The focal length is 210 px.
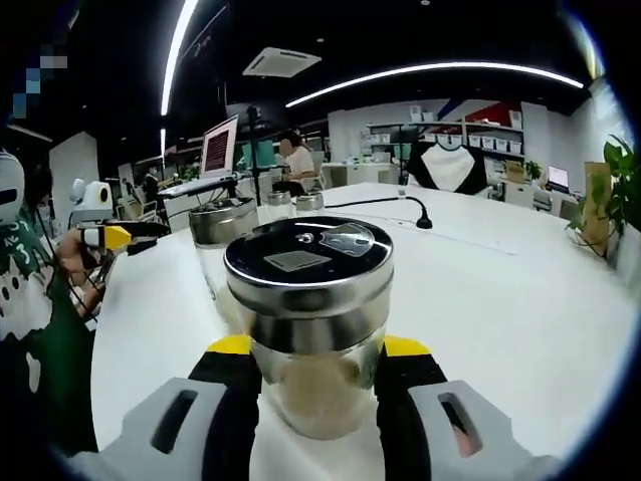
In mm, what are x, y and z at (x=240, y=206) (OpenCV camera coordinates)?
(-53, -23, 133)

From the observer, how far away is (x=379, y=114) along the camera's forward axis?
4618 millimetres

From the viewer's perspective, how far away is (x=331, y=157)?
5953 mm

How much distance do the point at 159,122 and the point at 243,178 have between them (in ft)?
12.028

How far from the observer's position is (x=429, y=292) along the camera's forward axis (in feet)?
0.712

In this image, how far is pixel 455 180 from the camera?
3.065ft

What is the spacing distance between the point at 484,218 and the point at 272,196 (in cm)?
53.8

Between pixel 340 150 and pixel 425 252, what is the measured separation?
5.996 m

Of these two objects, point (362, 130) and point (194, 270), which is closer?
point (194, 270)

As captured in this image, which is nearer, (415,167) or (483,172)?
(483,172)

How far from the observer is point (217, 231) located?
129 mm

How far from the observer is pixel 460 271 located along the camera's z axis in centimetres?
24.6

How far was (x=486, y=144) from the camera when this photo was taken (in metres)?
2.936

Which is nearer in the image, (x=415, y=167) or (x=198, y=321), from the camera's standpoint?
(x=198, y=321)

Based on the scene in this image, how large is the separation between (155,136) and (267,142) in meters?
4.108

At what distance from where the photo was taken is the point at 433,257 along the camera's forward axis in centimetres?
29.2

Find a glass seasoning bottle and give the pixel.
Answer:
[308, 301]

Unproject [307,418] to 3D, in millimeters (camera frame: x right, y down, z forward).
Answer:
(-6, 87, 77)
